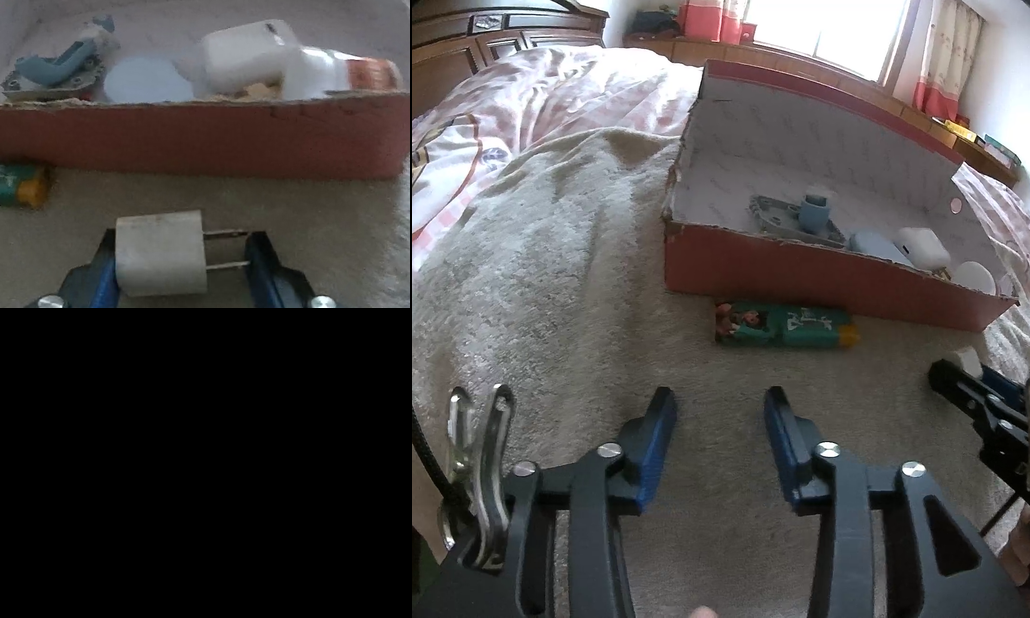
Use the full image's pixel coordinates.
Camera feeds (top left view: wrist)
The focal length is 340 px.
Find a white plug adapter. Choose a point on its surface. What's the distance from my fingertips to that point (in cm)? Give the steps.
Where the fingertips would meet: pixel (185, 246), depth ≈ 12.9 cm
White plug adapter: pixel (161, 254), depth ≈ 10.3 cm
Forward = object depth − fingertip depth = 10.3 − 12.9 = -2.6 cm
Right of the fingertips ≈ -0.8 cm
Down from the fingertips ≈ -0.5 cm
Straight-line distance = √(forward² + right² + down²) = √((-2.6)² + (-0.8)² + (-0.5)²) = 2.8 cm
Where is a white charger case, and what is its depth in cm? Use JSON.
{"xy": [250, 51], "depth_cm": 16.3}
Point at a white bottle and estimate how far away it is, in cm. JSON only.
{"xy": [341, 76], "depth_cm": 11.0}
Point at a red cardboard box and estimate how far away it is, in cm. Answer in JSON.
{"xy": [175, 137], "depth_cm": 12.7}
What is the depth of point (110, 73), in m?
0.18
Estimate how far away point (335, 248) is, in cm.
12.1
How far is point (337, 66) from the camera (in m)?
0.11
